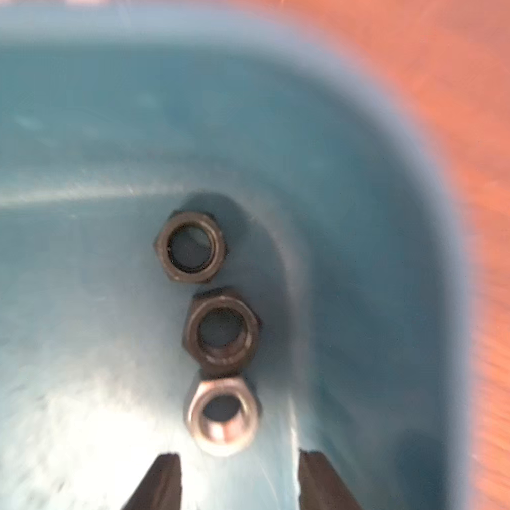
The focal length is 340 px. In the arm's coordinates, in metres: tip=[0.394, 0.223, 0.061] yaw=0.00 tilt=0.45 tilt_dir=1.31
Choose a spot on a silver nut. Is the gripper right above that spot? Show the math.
Silver nut: at (223, 416)
Going straight down, the gripper lands at: (233, 434)
Gap right in the picture ≈ -0.003 m
Gap up in the picture ≈ 0.004 m
Picture right, in the arm's axes = (cos(yaw), sin(yaw)) = (cos(0.00), sin(0.00)) = (1.000, 0.000)
Picture up, in the arm's axes = (-sin(yaw), cos(yaw)) = (0.000, 1.000)
Move = gap right · picture right + gap up · picture up = -0.003 · (1.000, 0.000) + 0.004 · (0.000, 1.000) = (-0.003, 0.004) m
Goal = tip + move = (0.394, 0.223) + (-0.003, 0.004) = (0.391, 0.227) m
Length of the move = √((-0.003)² + 0.004²) = 0.005 m
Lined up (within 0.02 m)? 0.005 < 0.02, so yes
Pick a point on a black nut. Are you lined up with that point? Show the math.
Black nut: at (190, 247)
Going straight down, the gripper lands at: (233, 434)
Gap right in the picture ≈ -0.015 m
Gap up in the picture ≈ 0.061 m
Picture right, in the arm's axes = (cos(yaw), sin(yaw)) = (cos(0.00), sin(0.00)) = (1.000, 0.000)
Picture up, in the arm's axes = (-sin(yaw), cos(yaw)) = (0.000, 1.000)
Move = gap right · picture right + gap up · picture up = -0.015 · (1.000, 0.000) + 0.061 · (0.000, 1.000) = (-0.015, 0.061) m
Goal = tip + move = (0.394, 0.223) + (-0.015, 0.061) = (0.379, 0.284) m
Length of the move = √((-0.015)² + 0.061²) = 0.063 m
Lined up (within 0.02 m)? 0.063 ≥ 0.02, so no
